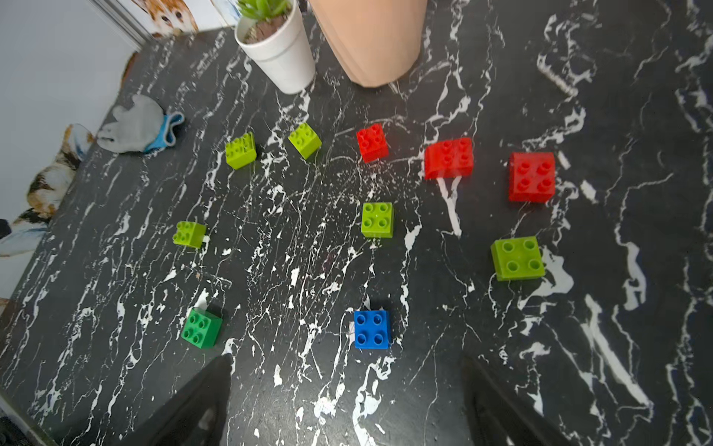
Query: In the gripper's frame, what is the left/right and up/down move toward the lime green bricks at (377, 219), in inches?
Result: The gripper should go 1 in to the right and 1 in down.
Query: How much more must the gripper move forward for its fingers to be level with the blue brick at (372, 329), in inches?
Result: About 4 in, forward only.
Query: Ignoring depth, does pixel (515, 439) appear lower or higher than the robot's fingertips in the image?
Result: Pixel (515, 439) is lower in the image.
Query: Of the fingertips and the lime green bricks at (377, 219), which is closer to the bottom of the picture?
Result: The fingertips are closer to the bottom edge than the lime green bricks at (377, 219).
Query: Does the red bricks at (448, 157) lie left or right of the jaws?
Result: The red bricks at (448, 157)? right.
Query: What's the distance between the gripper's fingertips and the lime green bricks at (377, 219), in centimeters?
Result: roughly 18 cm
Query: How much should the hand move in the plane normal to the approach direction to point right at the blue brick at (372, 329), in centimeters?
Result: To center the blue brick at (372, 329) on the tool axis, the gripper moves 2 cm to the right and 10 cm down.
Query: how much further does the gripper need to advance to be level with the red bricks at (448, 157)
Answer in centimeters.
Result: Roughly 20 cm.
